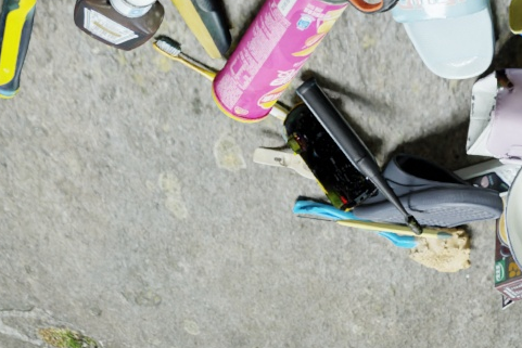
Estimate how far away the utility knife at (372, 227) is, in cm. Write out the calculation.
Edge pixels: (298, 215), (464, 231)
Actual size parallel to the image plane ≈ 20.9 cm
Size in the image = √((464 − 298)² + (231 − 215)²) = 167 px
Focal length ≈ 1000 px
Distance from the camera = focal length × actual size / size in the image = 1000 × 20.9 / 167 = 125.1 cm
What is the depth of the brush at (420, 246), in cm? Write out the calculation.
Edge pixels: (293, 213), (470, 247)
Actual size parallel to the image plane ≈ 23.9 cm
Size in the image = √((470 − 293)² + (247 − 213)²) = 180 px
Distance from the camera = focal length × actual size / size in the image = 1000 × 23.9 / 180 = 132.8 cm
